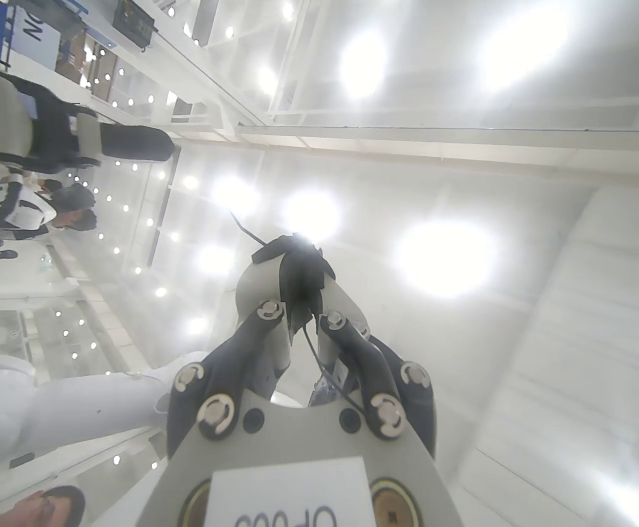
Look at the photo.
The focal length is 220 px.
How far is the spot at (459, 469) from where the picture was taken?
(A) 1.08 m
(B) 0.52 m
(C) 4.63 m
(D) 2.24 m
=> C
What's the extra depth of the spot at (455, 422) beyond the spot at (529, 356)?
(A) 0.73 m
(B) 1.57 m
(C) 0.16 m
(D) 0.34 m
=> A
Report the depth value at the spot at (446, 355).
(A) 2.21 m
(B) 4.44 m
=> B
